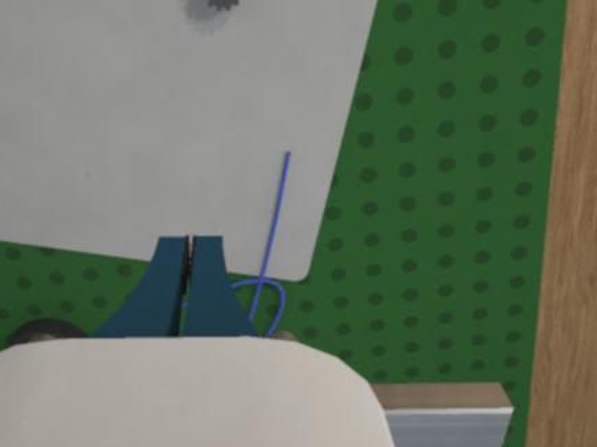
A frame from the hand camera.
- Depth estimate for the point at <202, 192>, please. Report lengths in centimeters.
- 47.7 centimeters
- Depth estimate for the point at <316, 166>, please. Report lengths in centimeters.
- 47.4 centimeters
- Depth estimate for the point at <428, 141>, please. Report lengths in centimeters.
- 47.5 centimeters
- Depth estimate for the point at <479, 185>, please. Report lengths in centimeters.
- 50.1 centimeters
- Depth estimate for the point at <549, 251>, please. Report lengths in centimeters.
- 166.6 centimeters
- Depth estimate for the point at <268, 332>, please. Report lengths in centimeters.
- 55.8 centimeters
